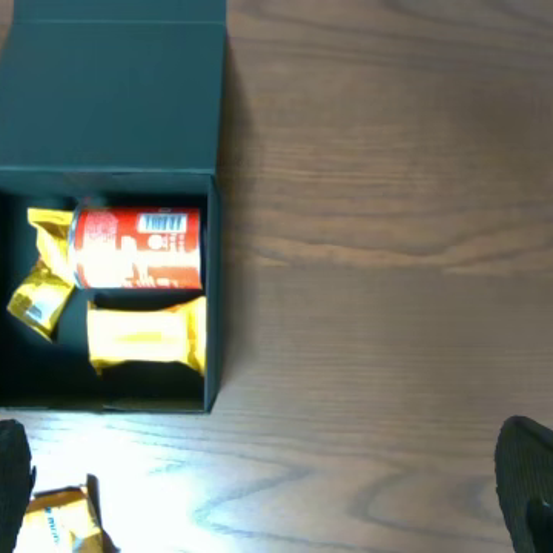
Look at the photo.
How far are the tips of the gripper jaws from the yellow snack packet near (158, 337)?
325 mm.
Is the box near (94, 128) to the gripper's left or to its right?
Left.
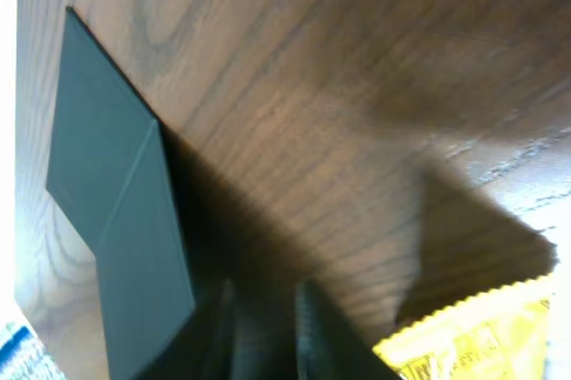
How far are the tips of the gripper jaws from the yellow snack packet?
56 mm.
